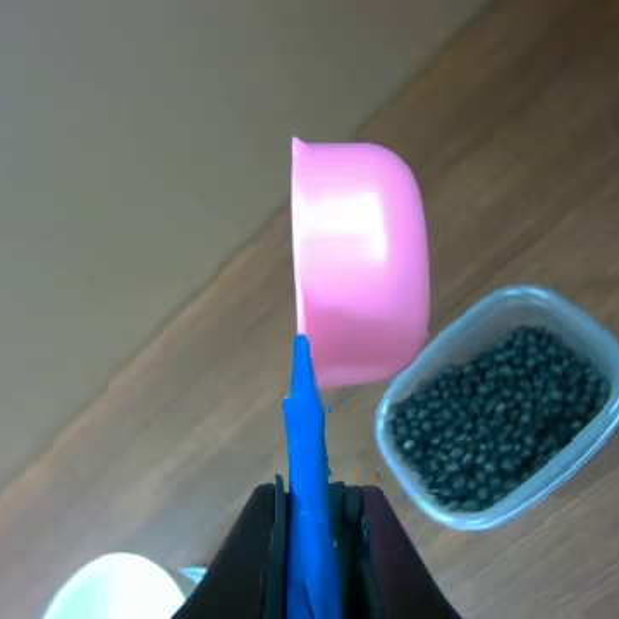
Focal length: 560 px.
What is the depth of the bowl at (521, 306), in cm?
35.5
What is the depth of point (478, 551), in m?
0.396
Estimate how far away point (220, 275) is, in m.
0.640
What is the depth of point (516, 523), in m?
0.391
